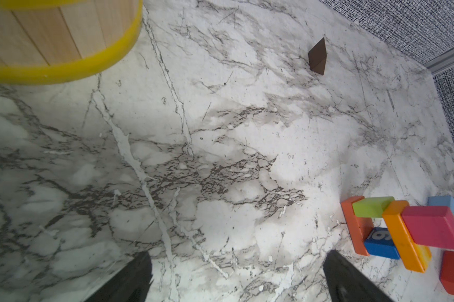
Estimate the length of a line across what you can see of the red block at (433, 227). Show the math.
Real span ≈ 3.4 cm
Edge pixels: (433, 206), (433, 246)
Span in pixels = 246 - 206 = 40 px
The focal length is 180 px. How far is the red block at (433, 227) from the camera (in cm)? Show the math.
Depth = focal length × real span / span in pixels = 180 × 3.4 / 40 = 15.3 cm
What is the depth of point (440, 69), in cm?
52.1
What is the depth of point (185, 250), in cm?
13.6
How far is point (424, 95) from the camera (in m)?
0.443
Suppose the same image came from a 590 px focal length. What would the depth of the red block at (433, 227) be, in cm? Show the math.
Depth = focal length × real span / span in pixels = 590 × 3.4 / 40 = 50.1 cm
